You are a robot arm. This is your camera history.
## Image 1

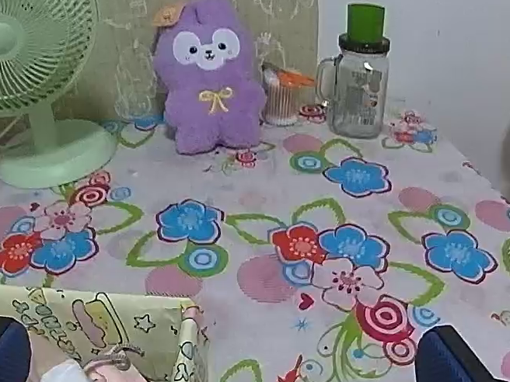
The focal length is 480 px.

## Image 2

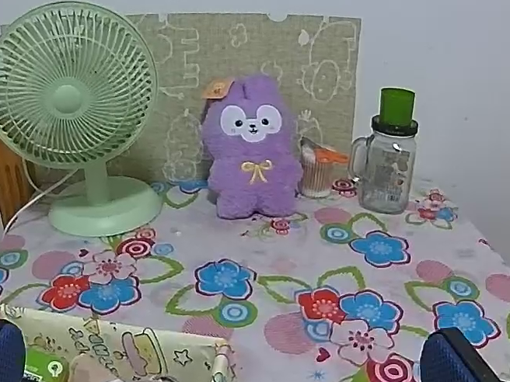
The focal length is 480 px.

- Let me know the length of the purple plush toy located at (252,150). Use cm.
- 22.6 cm.
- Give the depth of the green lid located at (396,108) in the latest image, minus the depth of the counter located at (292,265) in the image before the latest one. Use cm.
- 21.0 cm.
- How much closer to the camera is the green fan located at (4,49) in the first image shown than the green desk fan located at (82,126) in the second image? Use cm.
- 11.3 cm.
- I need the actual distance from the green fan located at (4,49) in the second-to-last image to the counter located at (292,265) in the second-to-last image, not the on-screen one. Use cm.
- 37.1 cm.
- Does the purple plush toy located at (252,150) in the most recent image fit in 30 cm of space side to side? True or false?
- True.
